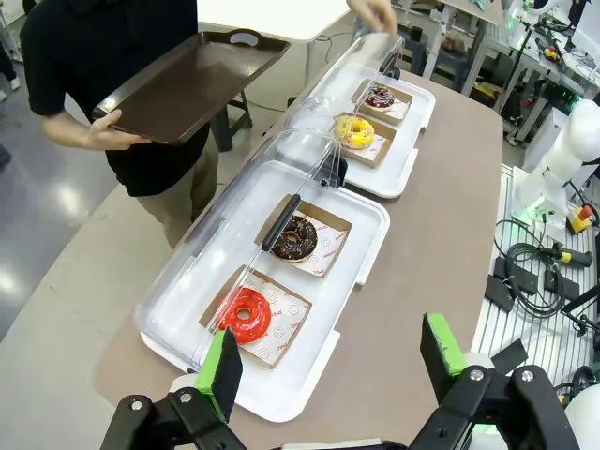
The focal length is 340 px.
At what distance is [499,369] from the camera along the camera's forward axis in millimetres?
723

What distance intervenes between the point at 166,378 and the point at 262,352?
0.182m

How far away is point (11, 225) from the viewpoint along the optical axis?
1560 mm

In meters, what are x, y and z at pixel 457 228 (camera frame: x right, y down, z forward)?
(0.401, -0.010, 0.767)

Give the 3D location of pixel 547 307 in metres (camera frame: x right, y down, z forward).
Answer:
(0.814, 0.242, 0.852)

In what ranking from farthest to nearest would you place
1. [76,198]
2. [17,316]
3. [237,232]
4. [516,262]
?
[76,198] → [17,316] → [516,262] → [237,232]

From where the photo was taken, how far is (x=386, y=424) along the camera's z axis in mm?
497

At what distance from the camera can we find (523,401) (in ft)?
0.246

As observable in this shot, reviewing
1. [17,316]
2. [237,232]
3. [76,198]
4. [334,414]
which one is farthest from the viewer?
[76,198]

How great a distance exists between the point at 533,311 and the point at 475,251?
1.215 feet

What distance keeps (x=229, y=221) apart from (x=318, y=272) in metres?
0.206

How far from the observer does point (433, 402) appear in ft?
1.722

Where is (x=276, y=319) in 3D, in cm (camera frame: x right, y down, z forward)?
(-2.9, 14.8, 56.6)

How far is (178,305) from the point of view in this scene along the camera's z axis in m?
0.570

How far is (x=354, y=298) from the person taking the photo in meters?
0.626

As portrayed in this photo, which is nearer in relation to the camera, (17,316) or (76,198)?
(17,316)

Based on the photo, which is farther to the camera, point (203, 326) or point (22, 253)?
point (22, 253)

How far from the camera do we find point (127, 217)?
1.707 m

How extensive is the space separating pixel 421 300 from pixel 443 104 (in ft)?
2.655

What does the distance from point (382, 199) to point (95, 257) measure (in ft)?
4.856

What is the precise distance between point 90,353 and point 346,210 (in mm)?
1343

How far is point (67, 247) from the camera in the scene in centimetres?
156.4
